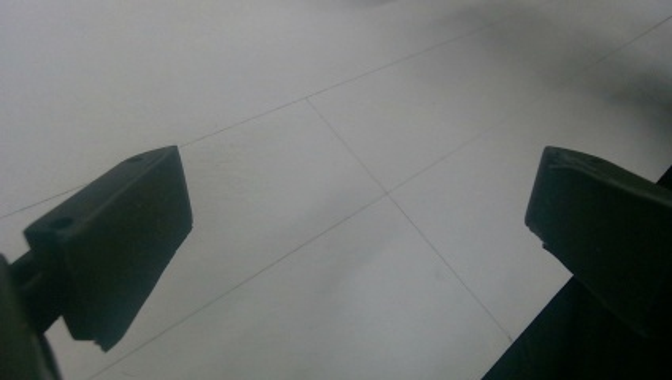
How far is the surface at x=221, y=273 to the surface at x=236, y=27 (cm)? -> Around 20 centimetres
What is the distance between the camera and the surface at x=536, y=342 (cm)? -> Around 19 centimetres
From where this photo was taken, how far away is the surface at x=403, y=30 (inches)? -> Around 12 inches
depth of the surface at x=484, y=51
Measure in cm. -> Around 32 centimetres
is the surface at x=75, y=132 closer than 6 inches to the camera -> Nope
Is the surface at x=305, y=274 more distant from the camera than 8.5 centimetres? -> Yep
